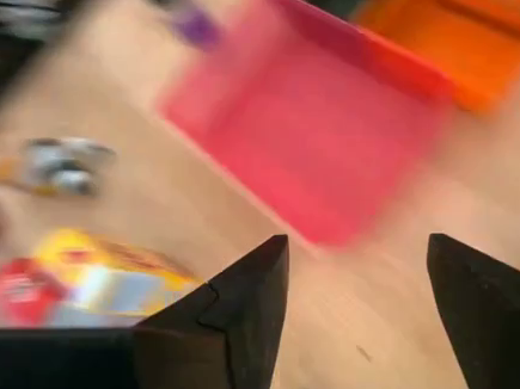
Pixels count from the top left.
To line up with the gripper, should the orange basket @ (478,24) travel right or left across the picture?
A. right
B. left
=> B.
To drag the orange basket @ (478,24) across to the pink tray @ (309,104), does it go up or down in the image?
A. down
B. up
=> A.
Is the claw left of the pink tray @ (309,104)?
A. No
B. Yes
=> A.
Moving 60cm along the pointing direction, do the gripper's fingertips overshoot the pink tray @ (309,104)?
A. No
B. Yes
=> B.
